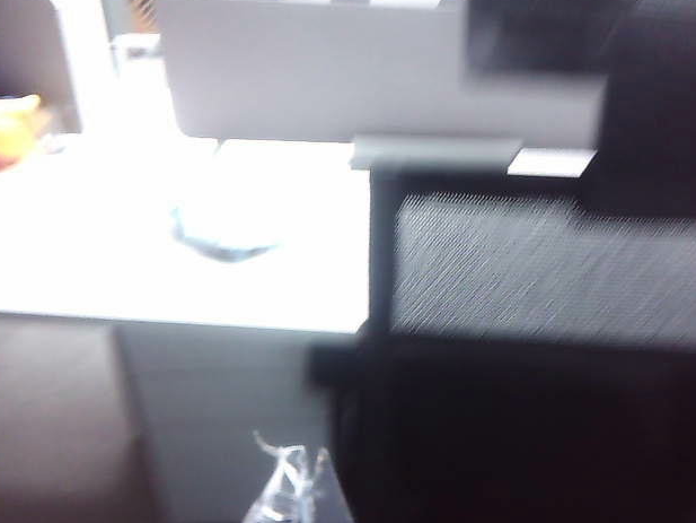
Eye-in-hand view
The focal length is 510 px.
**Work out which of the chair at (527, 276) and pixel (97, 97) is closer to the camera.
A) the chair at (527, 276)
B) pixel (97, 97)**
A)

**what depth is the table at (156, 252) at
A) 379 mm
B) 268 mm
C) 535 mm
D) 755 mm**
D)

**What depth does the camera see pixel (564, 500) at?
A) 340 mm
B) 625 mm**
B)

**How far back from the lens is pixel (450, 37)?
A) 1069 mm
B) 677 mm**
A)

